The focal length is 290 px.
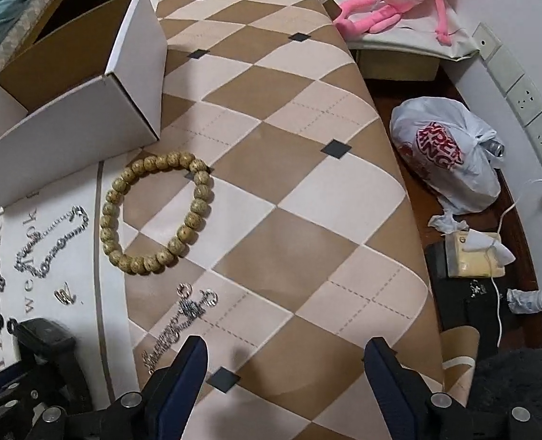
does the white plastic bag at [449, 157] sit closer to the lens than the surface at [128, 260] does No.
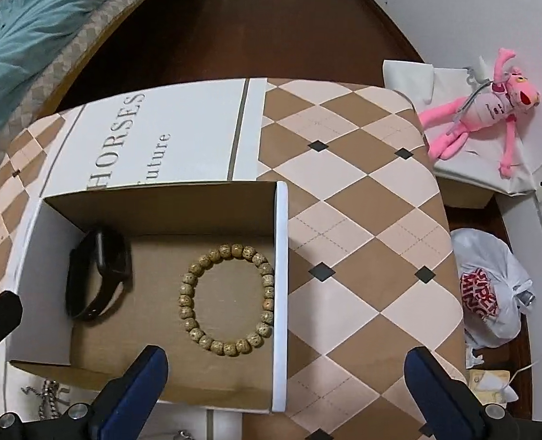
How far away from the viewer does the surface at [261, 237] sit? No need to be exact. Roughly 216 mm.
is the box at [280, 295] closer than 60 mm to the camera No.
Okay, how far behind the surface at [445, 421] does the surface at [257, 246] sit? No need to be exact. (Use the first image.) By about 105 mm.
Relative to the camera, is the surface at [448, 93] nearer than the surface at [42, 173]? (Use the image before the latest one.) No.
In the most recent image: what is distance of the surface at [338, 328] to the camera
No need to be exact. About 188 mm.
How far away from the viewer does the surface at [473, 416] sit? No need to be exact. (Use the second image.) Maybe 52 mm.
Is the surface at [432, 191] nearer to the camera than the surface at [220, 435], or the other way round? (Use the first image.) That would be the surface at [220, 435].
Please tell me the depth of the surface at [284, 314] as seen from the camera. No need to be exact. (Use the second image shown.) It's about 127 mm away.
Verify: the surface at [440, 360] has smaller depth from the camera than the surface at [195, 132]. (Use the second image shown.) Yes.
